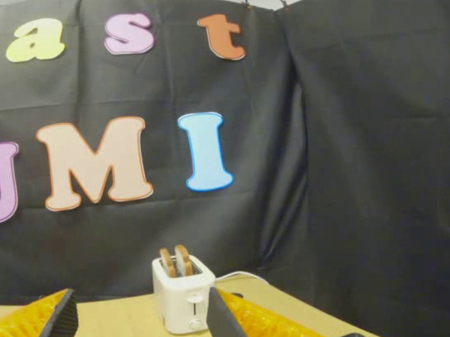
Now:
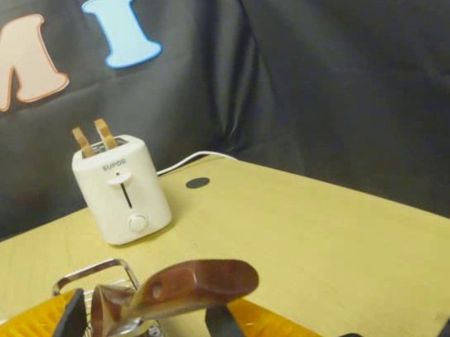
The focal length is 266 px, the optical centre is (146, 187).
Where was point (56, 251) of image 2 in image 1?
[123, 325]
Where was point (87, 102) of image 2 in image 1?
[163, 212]
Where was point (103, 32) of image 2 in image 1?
[190, 152]
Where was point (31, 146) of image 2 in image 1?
[109, 236]
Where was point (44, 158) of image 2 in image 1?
[115, 248]
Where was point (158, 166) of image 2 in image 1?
hidden
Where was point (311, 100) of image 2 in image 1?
[328, 238]
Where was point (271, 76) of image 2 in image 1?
[304, 212]
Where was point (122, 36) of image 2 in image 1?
[204, 160]
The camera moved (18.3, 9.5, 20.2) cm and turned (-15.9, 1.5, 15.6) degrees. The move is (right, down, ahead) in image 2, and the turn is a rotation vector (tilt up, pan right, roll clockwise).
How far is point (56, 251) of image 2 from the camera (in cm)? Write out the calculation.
In image 1: (123, 325)
Lens distortion: too large to triangulate
Estimated depth ≈ 45.8 cm
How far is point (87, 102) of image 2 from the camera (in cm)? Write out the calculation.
In image 1: (163, 212)
Lens distortion: too large to triangulate
Estimated depth ≈ 67.2 cm
